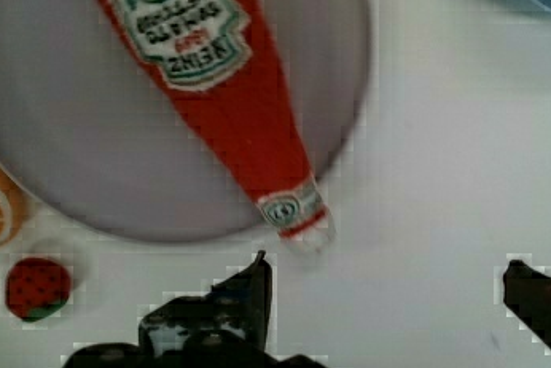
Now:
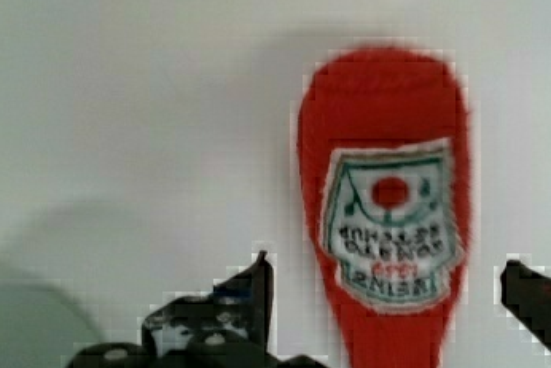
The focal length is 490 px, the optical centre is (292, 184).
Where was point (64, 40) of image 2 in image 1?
out of view
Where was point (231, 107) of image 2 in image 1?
out of view
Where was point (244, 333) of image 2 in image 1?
on the gripper
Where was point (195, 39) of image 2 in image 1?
out of view
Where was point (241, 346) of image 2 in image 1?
on the gripper
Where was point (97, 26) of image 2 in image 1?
out of view
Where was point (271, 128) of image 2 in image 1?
out of view
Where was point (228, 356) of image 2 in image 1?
on the gripper
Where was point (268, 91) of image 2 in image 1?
out of view
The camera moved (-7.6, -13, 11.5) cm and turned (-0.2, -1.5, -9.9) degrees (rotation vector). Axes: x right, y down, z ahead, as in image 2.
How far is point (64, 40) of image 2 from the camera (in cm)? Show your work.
Match in image 1: out of view, so can't triangulate
Depth by eye ≈ 22.6 cm
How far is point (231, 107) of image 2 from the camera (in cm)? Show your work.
Match in image 1: out of view, so can't triangulate
Depth by eye ≈ 22.3 cm
